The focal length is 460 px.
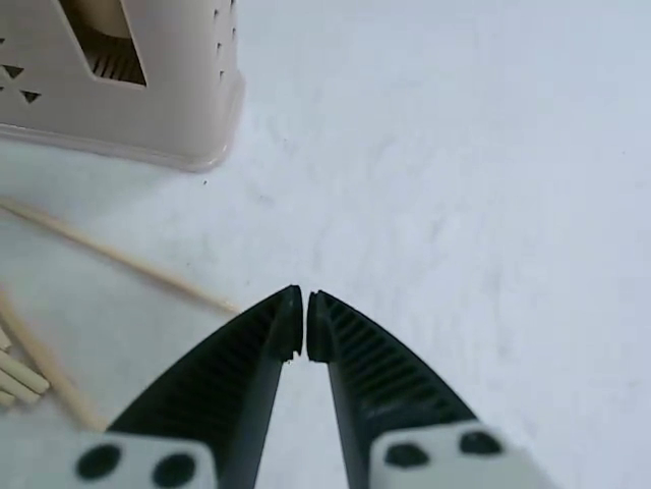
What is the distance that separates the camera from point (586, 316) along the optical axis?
0.239 m

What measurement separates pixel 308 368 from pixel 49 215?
0.459ft

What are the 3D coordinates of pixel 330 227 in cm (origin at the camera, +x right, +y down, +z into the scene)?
(-0.2, -0.9, 23.6)

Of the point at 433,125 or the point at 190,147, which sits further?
the point at 433,125

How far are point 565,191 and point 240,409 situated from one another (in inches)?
9.60

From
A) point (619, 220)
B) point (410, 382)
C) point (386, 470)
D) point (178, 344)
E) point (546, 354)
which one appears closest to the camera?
point (386, 470)

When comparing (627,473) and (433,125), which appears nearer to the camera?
(627,473)

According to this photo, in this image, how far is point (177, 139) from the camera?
0.695 ft

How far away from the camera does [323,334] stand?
0.395 ft

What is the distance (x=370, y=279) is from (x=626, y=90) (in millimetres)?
230

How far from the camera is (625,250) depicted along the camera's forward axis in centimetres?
25.9

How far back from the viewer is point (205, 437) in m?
0.081

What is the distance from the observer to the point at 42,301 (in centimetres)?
20.1

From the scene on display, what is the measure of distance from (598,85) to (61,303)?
34.0 cm

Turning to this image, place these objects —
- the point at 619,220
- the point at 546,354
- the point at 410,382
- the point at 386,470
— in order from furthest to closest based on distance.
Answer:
the point at 619,220 → the point at 546,354 → the point at 410,382 → the point at 386,470

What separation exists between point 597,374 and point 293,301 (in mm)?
180

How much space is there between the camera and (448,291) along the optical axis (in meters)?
0.233

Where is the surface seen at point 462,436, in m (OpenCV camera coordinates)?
(0.022, 0.033, 0.080)

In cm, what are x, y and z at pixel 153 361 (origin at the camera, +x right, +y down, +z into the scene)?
(-7.8, 5.0, 19.9)

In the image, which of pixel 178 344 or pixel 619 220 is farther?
pixel 619 220

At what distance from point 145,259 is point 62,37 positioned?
0.316 feet

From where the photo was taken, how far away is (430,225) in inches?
9.69

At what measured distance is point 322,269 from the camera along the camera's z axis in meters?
0.227
